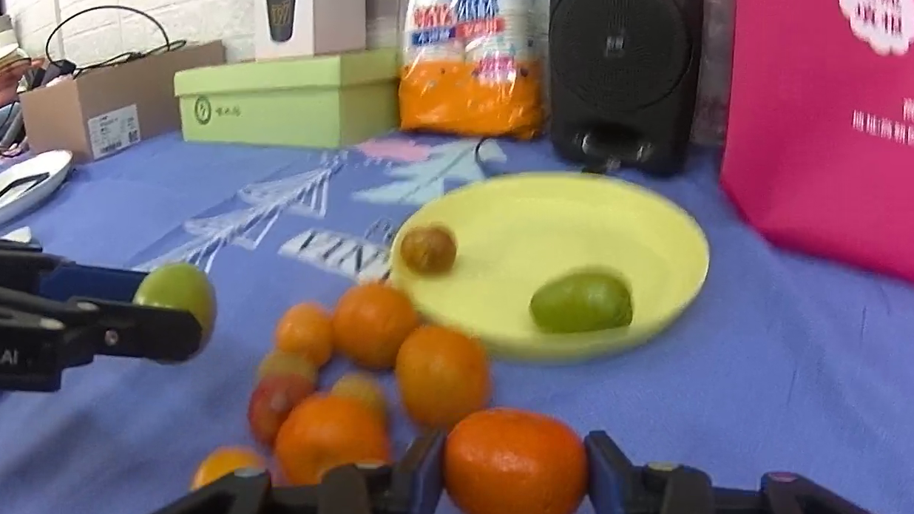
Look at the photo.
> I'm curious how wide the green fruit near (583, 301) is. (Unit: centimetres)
2.9 centimetres
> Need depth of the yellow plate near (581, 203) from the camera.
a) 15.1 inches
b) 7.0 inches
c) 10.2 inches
a) 15.1 inches
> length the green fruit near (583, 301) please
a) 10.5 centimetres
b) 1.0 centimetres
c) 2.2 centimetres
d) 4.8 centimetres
d) 4.8 centimetres
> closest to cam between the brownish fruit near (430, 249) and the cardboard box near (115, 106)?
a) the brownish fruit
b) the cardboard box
a) the brownish fruit
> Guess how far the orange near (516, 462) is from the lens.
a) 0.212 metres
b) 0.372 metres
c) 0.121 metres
c) 0.121 metres
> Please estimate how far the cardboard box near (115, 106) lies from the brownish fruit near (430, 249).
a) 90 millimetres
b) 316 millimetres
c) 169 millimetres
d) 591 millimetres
d) 591 millimetres
